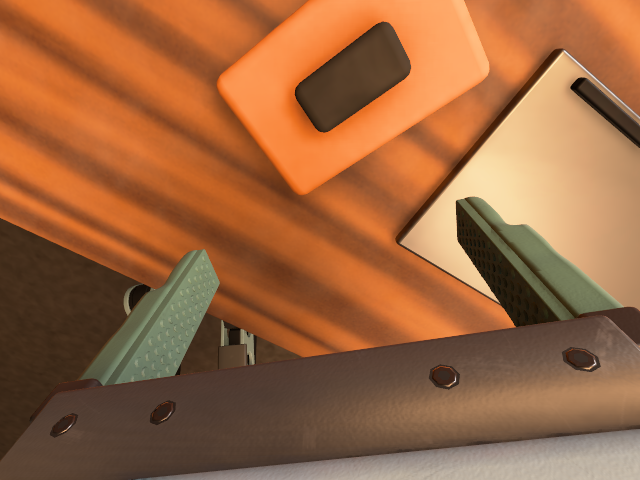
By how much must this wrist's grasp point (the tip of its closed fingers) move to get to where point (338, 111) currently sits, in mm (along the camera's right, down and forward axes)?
(6, -71, 31)

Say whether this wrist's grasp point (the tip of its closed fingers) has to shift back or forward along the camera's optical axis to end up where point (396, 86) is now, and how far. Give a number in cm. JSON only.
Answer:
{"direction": "forward", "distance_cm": 4.3}

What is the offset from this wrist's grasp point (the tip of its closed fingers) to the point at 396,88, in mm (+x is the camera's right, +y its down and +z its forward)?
(40, -89, 43)

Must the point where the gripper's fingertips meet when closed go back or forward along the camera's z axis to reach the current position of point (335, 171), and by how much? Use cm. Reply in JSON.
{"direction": "forward", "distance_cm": 6.9}

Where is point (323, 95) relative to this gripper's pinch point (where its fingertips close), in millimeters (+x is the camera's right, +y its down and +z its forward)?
(-2, -79, 27)

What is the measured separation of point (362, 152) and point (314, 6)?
8.2cm

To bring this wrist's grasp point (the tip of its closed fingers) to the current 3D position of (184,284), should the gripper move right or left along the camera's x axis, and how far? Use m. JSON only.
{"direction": "left", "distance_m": 0.057}

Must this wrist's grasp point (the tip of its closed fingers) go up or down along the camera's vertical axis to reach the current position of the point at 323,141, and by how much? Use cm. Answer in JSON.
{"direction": "up", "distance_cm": 6.3}

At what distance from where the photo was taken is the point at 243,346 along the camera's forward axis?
747 mm

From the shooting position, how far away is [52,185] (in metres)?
0.263

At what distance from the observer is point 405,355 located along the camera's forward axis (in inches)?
2.40

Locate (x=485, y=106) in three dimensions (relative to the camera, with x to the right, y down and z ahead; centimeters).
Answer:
(11.0, -8.9, 22.7)

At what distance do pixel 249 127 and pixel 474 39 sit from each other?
0.444 ft

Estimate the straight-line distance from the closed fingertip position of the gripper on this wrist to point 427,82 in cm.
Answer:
11.6

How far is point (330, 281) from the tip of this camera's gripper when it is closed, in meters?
0.151

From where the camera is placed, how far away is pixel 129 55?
0.218 meters

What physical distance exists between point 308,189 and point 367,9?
0.346 ft

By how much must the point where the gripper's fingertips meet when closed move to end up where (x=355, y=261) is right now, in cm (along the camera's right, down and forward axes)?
(2.6, 1.6, 13.6)

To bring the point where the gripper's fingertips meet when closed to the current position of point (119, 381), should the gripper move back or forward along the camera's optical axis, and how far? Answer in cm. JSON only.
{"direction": "back", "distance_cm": 6.0}

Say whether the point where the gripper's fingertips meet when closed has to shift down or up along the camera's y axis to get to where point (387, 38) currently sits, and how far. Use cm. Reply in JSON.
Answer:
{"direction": "up", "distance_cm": 10.1}
